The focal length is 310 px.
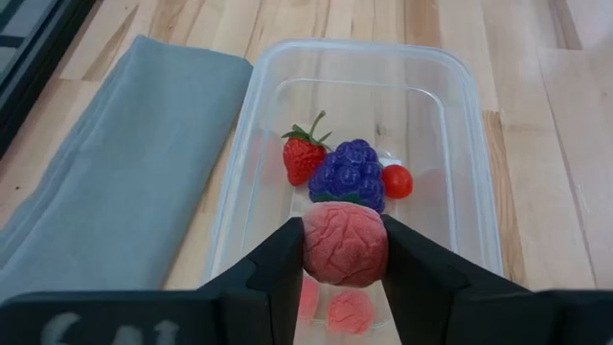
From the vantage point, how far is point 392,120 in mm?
259

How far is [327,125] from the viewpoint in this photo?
10.17 inches

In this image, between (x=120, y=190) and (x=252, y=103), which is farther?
(x=120, y=190)

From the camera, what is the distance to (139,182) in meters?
0.226

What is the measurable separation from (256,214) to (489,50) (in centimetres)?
26.3

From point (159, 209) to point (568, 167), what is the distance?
0.309m

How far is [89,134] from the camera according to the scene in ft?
0.766

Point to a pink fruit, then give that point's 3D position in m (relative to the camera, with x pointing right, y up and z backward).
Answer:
(345, 243), at (0.010, -0.019, -0.088)

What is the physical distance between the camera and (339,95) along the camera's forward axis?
10.66 inches

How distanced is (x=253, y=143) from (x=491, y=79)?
0.772ft

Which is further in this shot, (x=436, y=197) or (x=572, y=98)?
(x=572, y=98)

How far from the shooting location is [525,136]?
251 millimetres

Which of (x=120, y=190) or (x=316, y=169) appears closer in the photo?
(x=316, y=169)

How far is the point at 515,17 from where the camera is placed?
308 millimetres

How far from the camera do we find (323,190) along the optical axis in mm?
186

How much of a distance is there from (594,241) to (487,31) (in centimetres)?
20.8

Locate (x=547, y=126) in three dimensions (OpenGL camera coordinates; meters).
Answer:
(0.197, 0.041, -0.254)

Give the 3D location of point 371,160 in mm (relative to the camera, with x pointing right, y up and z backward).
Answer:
(39, 10, -196)
